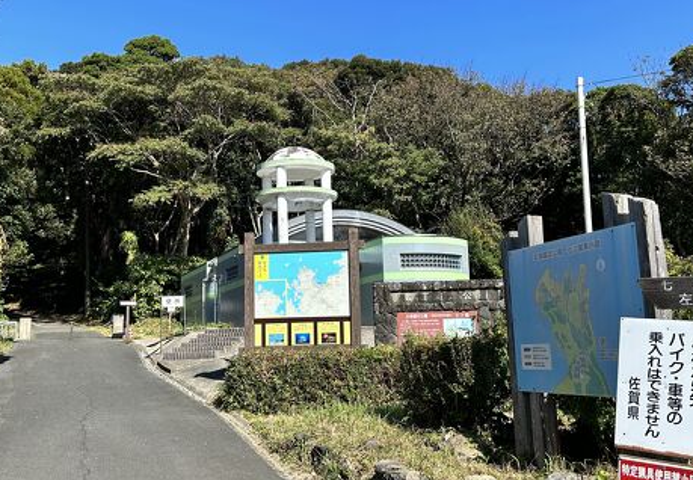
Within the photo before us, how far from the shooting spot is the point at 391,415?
10186 millimetres

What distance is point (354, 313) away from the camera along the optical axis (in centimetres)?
1320

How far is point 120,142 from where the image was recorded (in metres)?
34.7

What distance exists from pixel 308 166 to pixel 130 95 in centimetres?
1644

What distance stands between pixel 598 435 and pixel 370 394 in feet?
15.9

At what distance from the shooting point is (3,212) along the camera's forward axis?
37.0 meters

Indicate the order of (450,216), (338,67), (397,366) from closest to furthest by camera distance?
(397,366), (450,216), (338,67)

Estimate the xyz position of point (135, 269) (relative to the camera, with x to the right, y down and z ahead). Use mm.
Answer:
(-10310, 1434, 35056)

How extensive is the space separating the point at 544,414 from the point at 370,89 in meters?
33.6

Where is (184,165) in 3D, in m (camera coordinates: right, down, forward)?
(-7.62, -3.52, 33.92)

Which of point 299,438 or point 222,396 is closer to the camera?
point 299,438

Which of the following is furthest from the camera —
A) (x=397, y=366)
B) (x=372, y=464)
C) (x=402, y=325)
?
(x=402, y=325)

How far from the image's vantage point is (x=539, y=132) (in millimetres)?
34128

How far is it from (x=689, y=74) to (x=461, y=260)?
8.88 meters

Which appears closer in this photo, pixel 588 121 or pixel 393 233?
pixel 393 233

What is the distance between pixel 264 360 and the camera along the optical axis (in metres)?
11.9

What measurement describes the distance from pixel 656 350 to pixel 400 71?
41.6m

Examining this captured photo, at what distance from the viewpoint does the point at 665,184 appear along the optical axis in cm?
2403

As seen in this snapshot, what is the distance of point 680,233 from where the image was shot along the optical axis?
23.1 meters

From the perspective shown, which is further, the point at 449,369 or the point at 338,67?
the point at 338,67

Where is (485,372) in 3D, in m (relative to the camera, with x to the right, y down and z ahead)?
(1.68, 1.60, 8.80)

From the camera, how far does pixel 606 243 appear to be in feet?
20.4

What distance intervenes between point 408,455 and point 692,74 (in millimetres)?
18806
